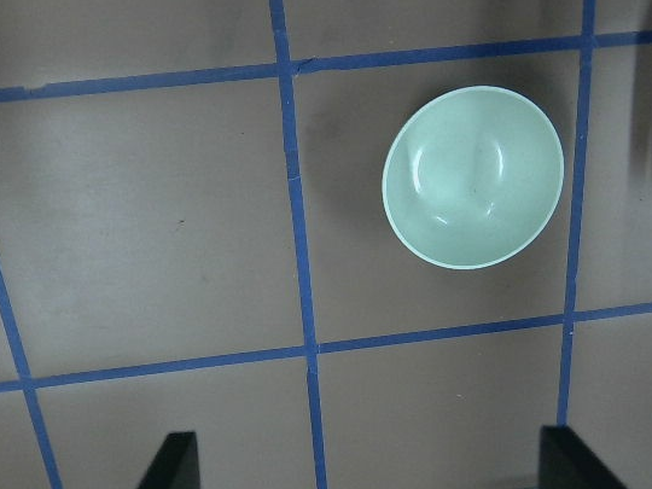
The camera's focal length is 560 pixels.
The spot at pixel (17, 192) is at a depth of 42.9 cm.
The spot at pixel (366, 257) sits 47.6 cm from the camera.
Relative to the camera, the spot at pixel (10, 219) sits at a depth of 43.5 cm.
